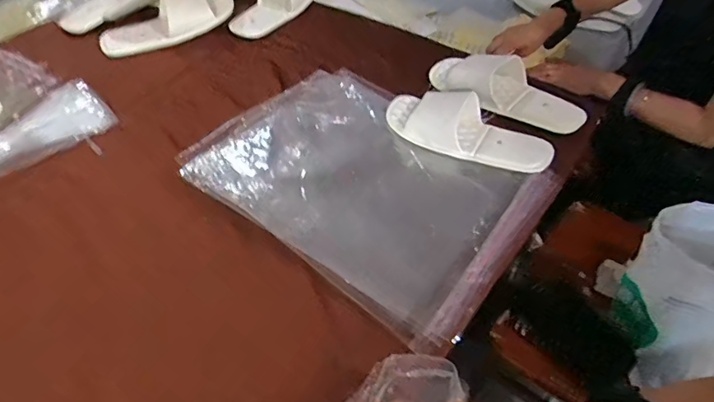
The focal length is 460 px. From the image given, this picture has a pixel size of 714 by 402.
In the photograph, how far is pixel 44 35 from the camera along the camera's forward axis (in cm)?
88.0

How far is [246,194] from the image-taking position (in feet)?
1.848

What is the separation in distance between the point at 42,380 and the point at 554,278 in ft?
2.707

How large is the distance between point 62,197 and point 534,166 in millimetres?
620

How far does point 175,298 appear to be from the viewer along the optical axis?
1.751 ft

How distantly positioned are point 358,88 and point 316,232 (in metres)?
0.296

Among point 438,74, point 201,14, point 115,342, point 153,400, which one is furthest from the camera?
point 201,14

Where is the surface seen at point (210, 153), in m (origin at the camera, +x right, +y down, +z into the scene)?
(-0.185, -0.060, 0.586)

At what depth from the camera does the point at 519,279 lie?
2.978 feet

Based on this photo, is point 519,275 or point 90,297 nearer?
point 90,297

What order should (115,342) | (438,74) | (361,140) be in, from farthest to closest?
(438,74)
(361,140)
(115,342)

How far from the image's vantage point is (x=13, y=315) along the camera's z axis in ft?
1.708

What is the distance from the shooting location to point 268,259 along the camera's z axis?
53.0 centimetres

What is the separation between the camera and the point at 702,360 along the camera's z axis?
0.683 meters

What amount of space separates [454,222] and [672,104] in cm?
54.7

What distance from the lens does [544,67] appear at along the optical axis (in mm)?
896

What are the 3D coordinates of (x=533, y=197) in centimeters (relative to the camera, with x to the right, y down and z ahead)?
(21.4, -0.4, 56.0)

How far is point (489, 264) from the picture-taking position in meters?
0.511

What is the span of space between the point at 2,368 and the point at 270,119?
0.414 metres

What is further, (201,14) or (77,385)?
(201,14)

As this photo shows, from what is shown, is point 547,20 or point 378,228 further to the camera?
point 547,20

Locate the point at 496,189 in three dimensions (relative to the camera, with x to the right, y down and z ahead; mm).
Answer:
(173, -15, 574)

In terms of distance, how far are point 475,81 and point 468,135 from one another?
0.425ft
